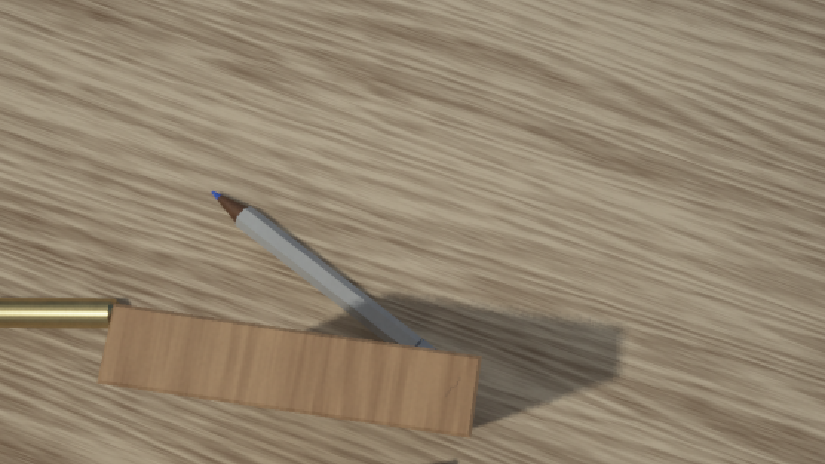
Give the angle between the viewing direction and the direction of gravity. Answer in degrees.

Approximately 13°.

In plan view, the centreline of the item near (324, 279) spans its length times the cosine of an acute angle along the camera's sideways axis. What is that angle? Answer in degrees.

Approximately 38°.

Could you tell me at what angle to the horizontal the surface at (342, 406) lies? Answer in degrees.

Approximately 1°.

